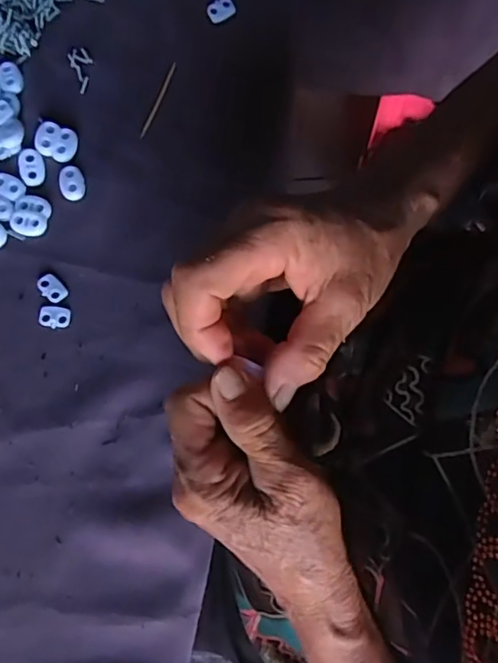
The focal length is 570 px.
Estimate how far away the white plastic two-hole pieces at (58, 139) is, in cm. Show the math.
Edge pixels: (35, 134), (76, 150)
True size: about 2.8 cm
Size in the image = sqrt((76 - 35)^2 + (150 - 134)^2) = 44 px
Distance from the camera = focal length * true size / size in the image = 570 * 2.8 / 44 = 36.3 cm
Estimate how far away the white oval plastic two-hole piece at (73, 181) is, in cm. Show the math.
Edge pixels: (71, 164), (71, 201)
True size: about 2.3 cm
Size in the image = 201 - 164 = 37 px
Distance from the camera = focal length * true size / size in the image = 570 * 2.3 / 37 = 35.4 cm
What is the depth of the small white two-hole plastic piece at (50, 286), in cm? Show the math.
Edge pixels: (41, 275), (62, 301)
True size: about 2.0 cm
Size in the image = sqrt((62 - 41)^2 + (301 - 275)^2) = 33 px
Distance from the camera = focal length * true size / size in the image = 570 * 2.0 / 33 = 34.5 cm
